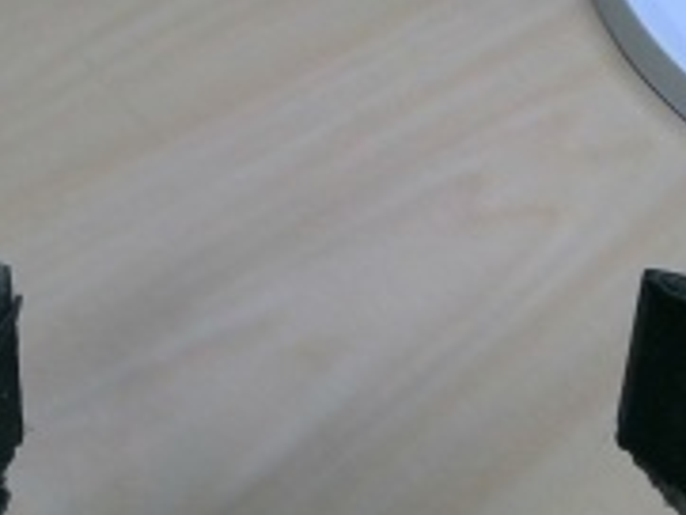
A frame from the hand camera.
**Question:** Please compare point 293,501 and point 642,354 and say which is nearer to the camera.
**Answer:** Point 642,354.

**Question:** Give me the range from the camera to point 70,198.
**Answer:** 0.223 m.

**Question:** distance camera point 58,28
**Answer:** 0.253 m.

